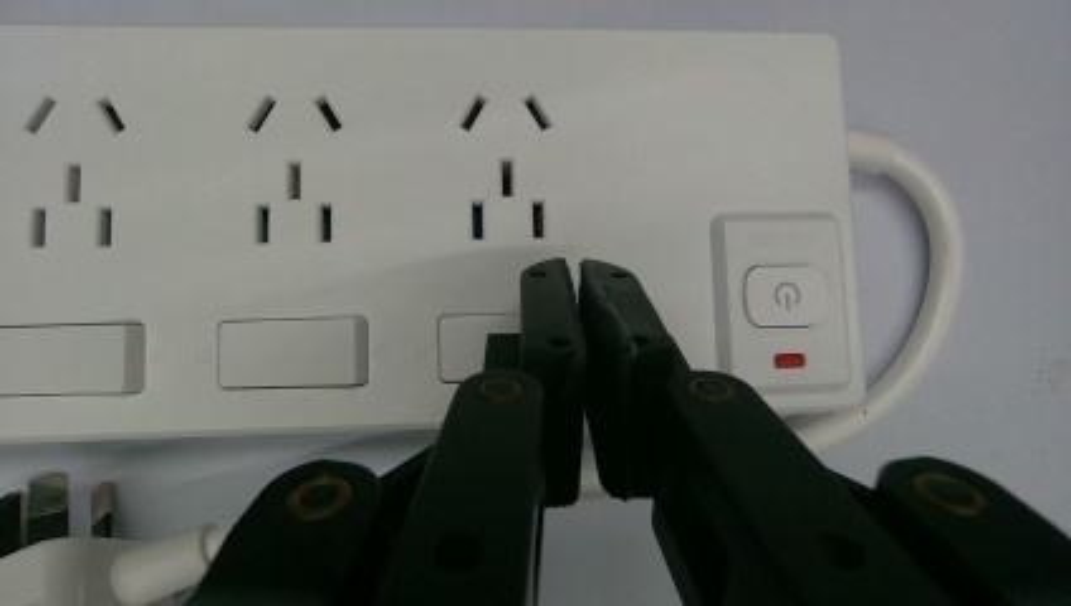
- If a cover slid in from the right edge of the image, would the red light be hidden after or before the power strip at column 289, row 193?
- Before.
- After a quarter turn to the right, which edge would the red light be closer to, the bottom or top?
- Bottom.
- If I crop a thin strip at a time from the left side, which of the power button at column 786, row 289 or the power strip stays in the picture longer?
- The power button.
- Say someone nudges the power button at column 786, row 289 straight toward the middle of the picture. Would it slide left or right?
- Left.
- If the photo is trimmed a little at a time from the top, which of the red light or the power strip gets cut off first?
- The power strip.
- If objects were handed over in order from the top of the image to the bottom, which of the power button at column 786, row 289 or the power strip would be handed over last?
- The power button.
